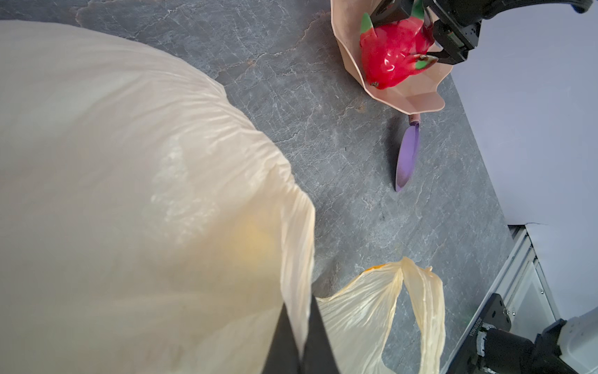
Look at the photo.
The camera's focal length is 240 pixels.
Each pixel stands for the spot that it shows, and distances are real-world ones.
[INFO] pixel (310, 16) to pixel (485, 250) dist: 53.1 cm
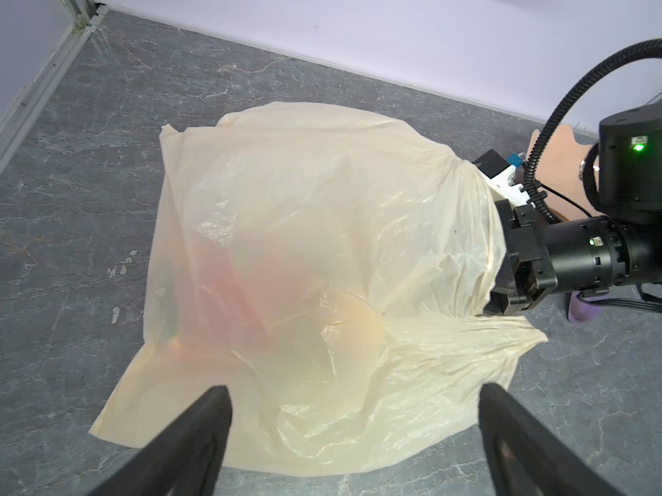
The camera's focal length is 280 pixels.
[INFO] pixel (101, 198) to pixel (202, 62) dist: 27.9 cm
